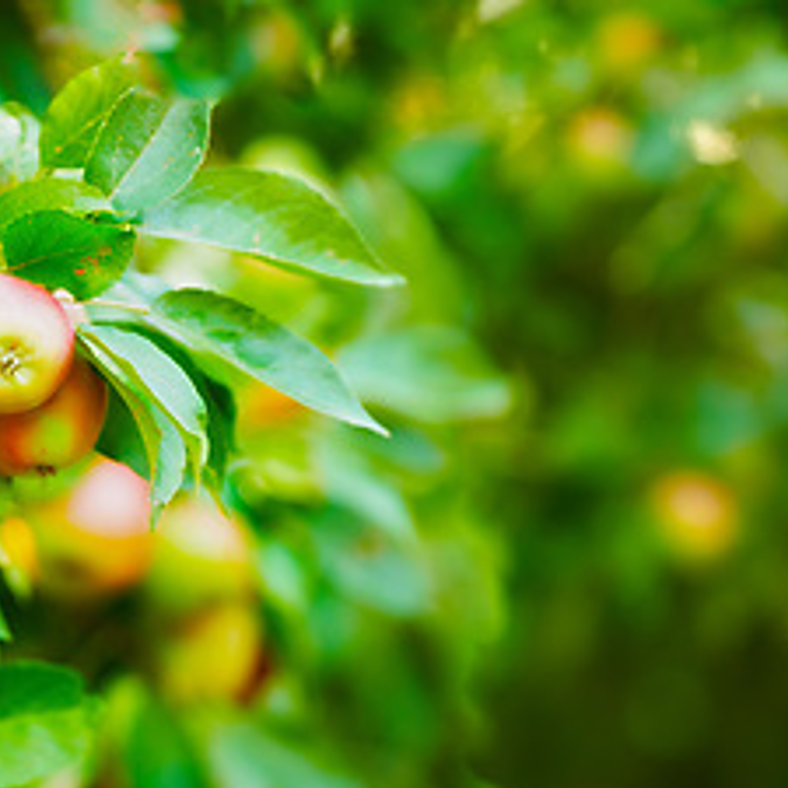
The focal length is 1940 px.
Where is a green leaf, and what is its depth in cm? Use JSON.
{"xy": [267, 225], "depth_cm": 60.0}
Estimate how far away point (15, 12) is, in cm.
80.0
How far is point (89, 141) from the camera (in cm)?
59.6
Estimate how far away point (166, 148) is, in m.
0.59
